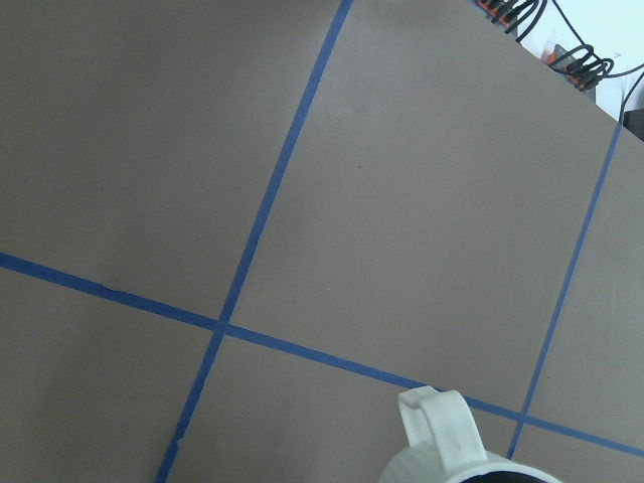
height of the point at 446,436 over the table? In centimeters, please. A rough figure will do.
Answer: 26 centimeters
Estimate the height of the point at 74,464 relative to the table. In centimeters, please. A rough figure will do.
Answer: 0 centimeters
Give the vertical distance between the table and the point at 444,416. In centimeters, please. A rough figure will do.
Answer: 25 centimeters
